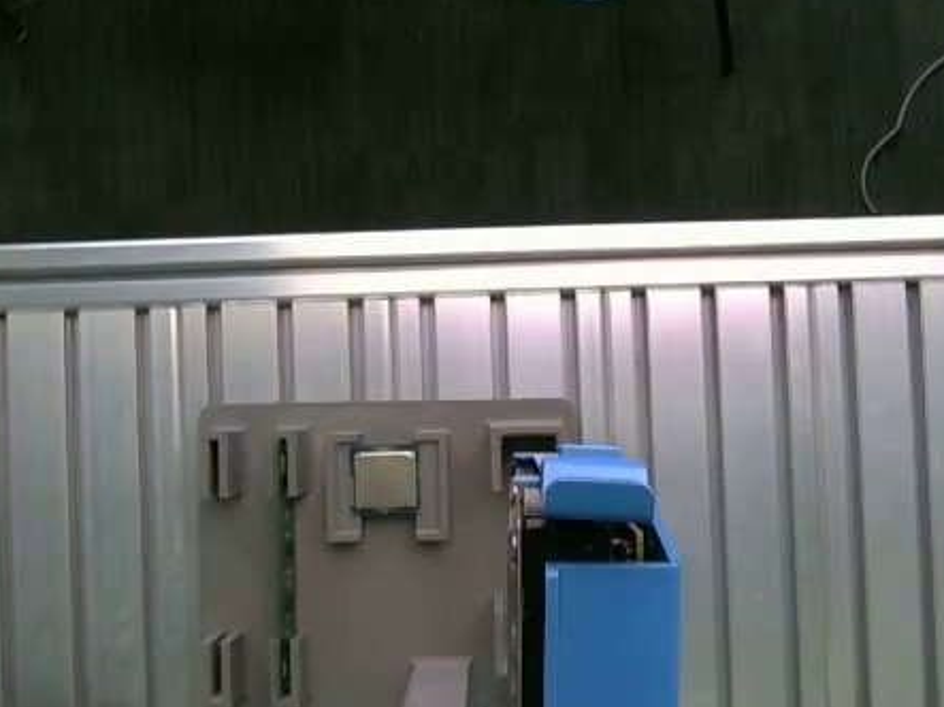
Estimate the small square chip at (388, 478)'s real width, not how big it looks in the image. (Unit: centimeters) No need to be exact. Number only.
3
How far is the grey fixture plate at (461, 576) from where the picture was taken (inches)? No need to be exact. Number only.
18
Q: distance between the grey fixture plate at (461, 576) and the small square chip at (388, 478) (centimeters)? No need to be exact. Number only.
7
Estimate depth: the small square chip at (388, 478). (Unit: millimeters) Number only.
446
